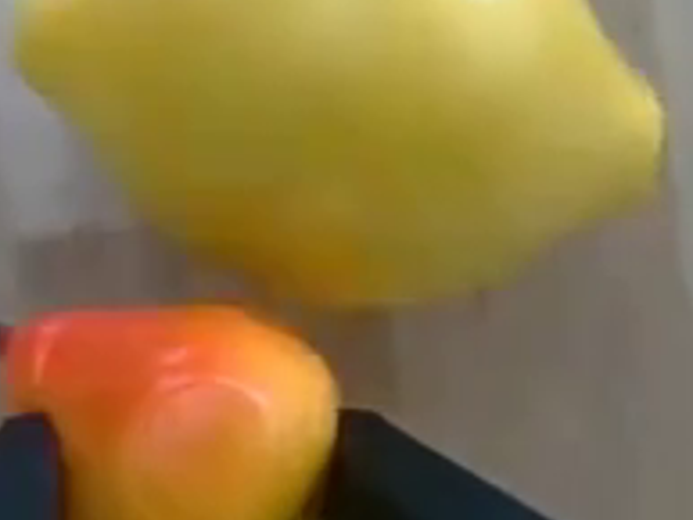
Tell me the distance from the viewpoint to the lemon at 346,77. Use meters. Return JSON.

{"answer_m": 0.109}

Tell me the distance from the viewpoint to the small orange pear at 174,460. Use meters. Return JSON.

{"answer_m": 0.098}

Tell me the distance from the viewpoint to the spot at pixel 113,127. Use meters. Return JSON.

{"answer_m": 0.116}

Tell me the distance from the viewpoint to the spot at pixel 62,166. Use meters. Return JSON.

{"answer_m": 0.140}

